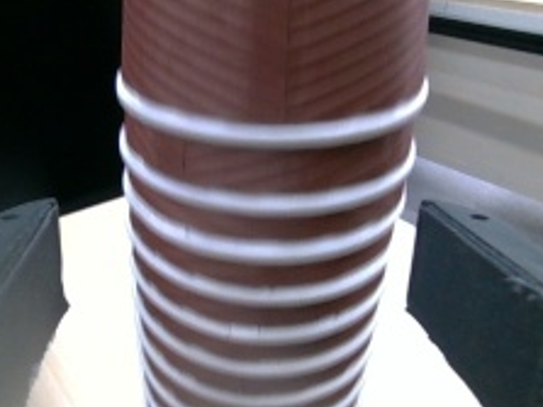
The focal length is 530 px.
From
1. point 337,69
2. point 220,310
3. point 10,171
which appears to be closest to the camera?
point 337,69

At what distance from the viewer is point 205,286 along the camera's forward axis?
0.474 ft

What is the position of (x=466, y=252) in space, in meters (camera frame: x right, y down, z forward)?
(0.031, 0.008, 0.091)

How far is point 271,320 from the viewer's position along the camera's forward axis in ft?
0.49

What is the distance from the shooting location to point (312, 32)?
0.372 ft

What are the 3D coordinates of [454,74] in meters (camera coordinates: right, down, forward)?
(0.506, -0.364, 1.579)

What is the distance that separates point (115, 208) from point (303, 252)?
507 millimetres

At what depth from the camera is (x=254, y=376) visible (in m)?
0.16

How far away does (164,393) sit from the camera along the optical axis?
175 millimetres

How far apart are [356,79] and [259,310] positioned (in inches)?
2.61

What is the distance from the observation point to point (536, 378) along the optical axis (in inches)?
3.05

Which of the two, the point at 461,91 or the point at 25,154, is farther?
the point at 461,91

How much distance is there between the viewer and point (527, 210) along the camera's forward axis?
63.38 inches

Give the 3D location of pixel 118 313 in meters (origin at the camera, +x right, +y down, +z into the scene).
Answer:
(-0.137, 0.098, 0.459)

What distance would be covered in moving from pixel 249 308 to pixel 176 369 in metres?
0.04

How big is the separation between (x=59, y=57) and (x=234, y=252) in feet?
4.13

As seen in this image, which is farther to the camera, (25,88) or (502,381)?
(25,88)

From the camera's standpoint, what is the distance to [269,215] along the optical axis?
0.429 ft

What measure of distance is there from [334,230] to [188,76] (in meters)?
0.05

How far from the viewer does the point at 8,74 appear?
45.59 inches

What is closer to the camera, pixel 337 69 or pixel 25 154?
pixel 337 69

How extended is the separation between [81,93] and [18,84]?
16.5 centimetres

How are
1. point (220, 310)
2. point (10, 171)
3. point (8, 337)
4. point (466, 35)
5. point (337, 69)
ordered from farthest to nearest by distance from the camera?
point (10, 171)
point (466, 35)
point (220, 310)
point (337, 69)
point (8, 337)
